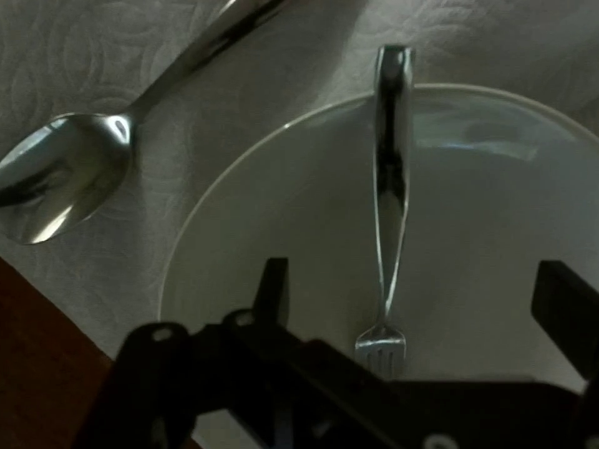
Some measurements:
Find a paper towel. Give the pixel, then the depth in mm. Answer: x=520, y=43, 166 millimeters
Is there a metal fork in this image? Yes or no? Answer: yes
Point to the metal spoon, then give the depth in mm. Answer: x=60, y=174, 178 millimeters
